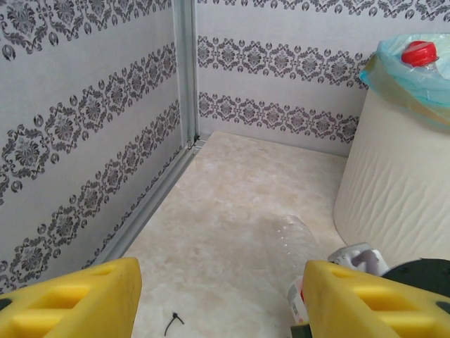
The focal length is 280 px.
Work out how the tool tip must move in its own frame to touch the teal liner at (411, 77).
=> Right by 19.6 centimetres, up by 3.5 centimetres, forward by 23.1 centimetres.
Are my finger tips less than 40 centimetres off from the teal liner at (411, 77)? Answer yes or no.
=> Yes.
